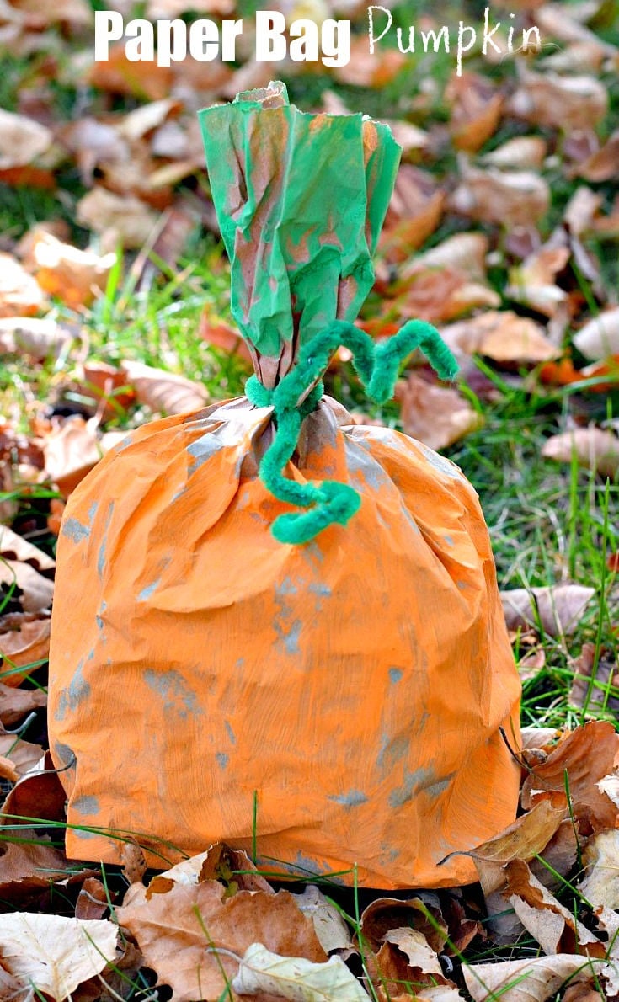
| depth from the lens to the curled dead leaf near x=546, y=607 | 73.4 centimeters |
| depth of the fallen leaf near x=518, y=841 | 57.4 centimeters |
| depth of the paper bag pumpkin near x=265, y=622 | 54.0 centimeters |
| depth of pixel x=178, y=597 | 54.4 centimeters |
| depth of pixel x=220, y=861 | 56.2 centimeters |
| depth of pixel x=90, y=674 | 55.9 centimeters |
